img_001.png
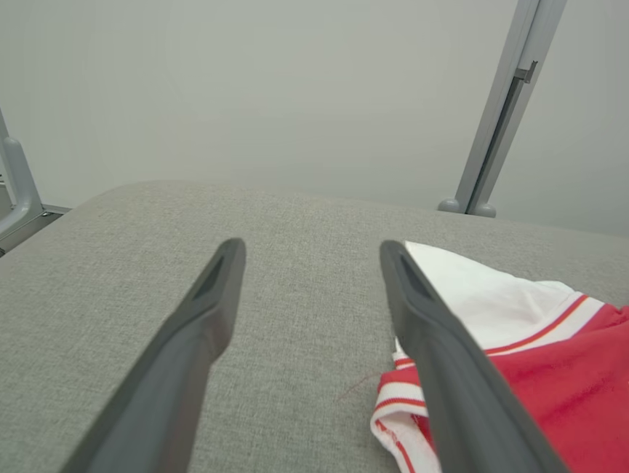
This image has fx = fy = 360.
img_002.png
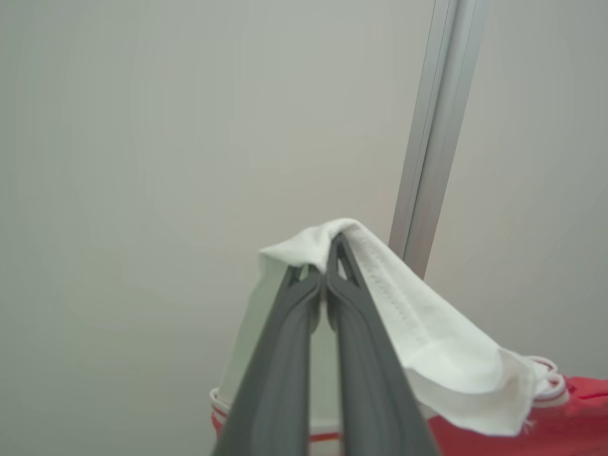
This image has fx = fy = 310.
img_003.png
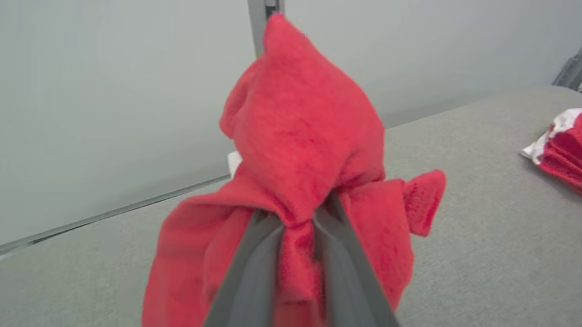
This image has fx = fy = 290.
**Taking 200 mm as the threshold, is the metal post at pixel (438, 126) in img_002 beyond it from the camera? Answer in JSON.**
{"result": true}

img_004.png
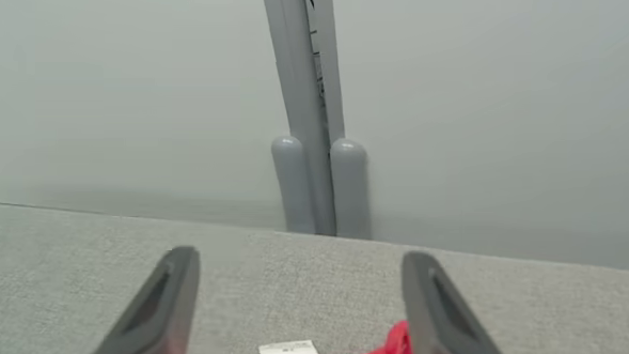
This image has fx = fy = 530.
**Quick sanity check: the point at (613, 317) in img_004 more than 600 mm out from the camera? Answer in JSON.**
{"result": false}

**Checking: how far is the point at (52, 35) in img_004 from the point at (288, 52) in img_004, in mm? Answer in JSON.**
{"result_mm": 291}

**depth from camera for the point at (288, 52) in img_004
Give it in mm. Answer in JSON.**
{"result_mm": 540}

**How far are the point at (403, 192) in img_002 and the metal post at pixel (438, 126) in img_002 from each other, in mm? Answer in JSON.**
{"result_mm": 96}

